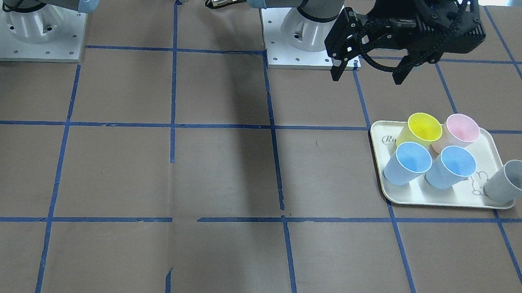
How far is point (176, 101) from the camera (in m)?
1.002
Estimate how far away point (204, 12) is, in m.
1.160
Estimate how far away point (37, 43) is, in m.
1.058
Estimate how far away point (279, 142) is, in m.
0.956
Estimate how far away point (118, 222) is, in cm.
84.0
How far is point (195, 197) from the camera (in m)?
0.878
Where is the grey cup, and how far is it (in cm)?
(514, 177), 88.5 cm
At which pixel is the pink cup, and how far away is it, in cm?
(458, 130), 94.4 cm
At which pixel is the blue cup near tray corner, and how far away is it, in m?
(409, 159), 0.905 m
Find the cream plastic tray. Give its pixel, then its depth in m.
(385, 135), 0.981 m
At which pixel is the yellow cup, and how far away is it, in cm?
(421, 128), 93.7 cm
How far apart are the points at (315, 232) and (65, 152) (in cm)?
57.7
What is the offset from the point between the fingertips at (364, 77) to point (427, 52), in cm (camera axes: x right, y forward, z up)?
6.7, -3.9, 2.4
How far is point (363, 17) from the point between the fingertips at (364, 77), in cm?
11.0
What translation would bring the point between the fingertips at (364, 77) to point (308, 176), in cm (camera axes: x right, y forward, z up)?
0.7, 34.0, -15.6
